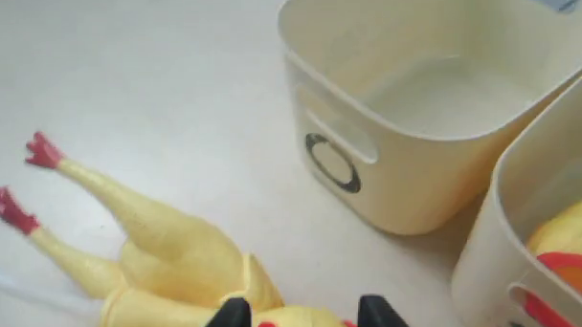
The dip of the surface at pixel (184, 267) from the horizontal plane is 34 deg.
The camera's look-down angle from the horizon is 52 deg.
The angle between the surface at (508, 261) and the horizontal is 83 deg.
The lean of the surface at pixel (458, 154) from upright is 6 deg.
